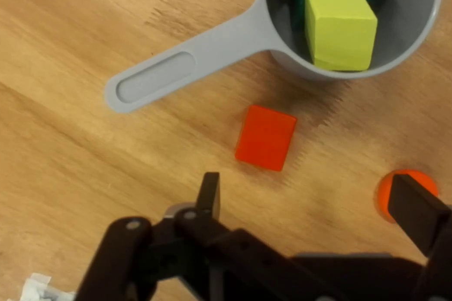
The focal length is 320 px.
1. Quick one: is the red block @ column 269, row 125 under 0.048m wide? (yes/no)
Yes.
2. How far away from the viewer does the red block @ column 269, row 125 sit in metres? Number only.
0.177
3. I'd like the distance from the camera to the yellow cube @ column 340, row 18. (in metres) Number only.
0.142
